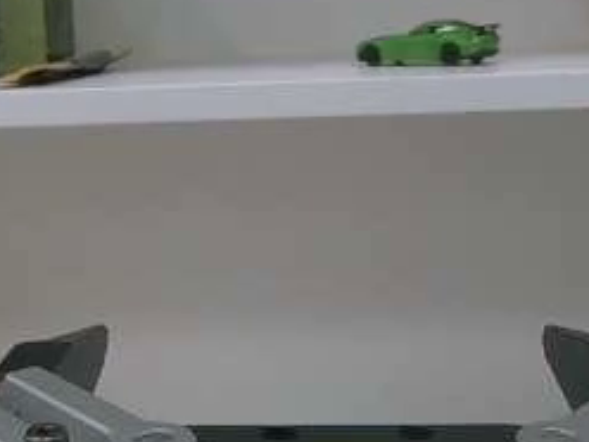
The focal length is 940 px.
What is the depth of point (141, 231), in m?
0.71
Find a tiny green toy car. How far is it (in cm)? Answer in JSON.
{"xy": [442, 43], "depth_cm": 50.5}
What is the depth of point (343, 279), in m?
0.70
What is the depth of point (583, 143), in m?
0.68
